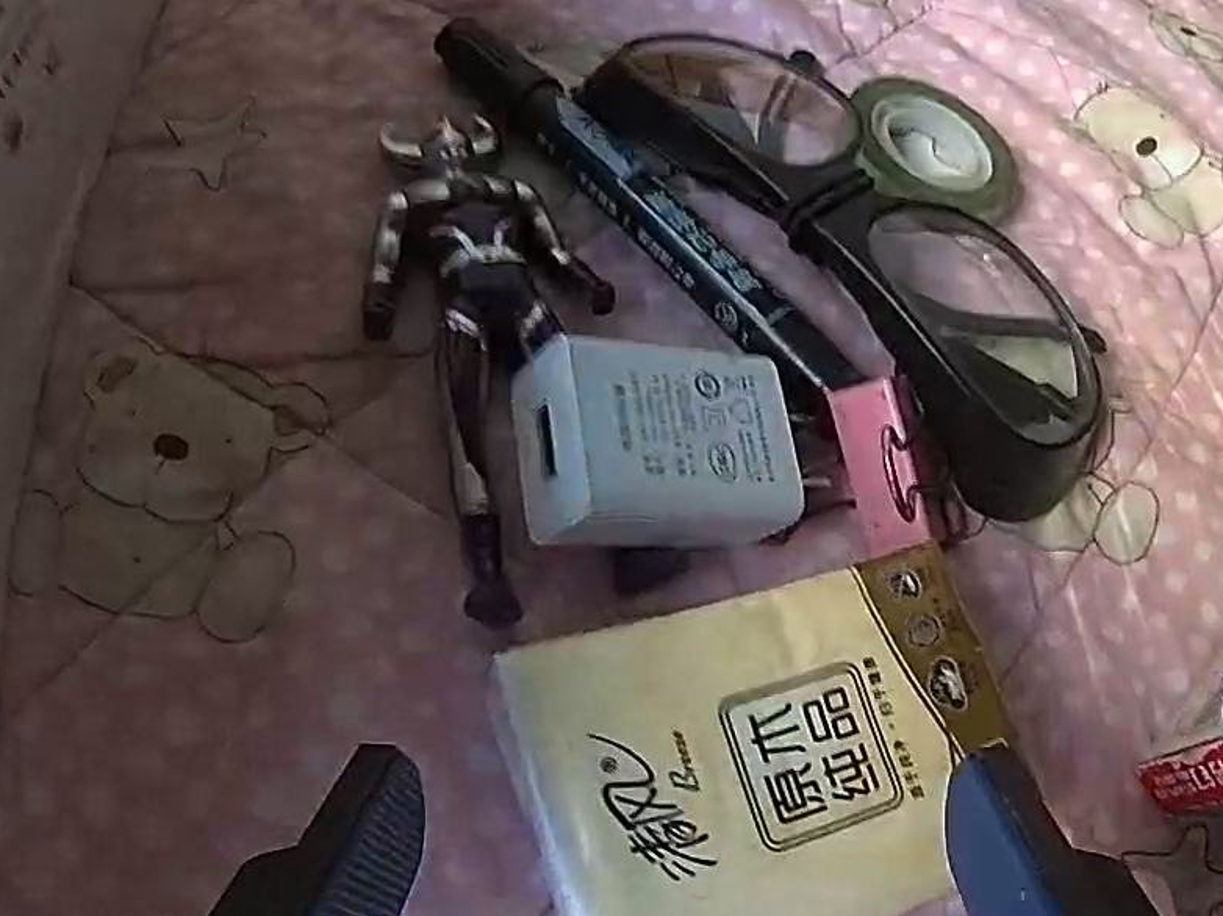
If the tape roll were put where the white charger is and the white charger where the tape roll is, would the white charger be moving away from the camera? Answer: yes
Would turning the camera left reduce the error in centring the tape roll? Answer: no
If the frame were rotated by one half-turn, where would the tape roll sit relative to the white charger, right or left? Answer: left
Moving straight from the camera at a steady speed, which of the tape roll or the white charger would be reached later? Answer: the tape roll
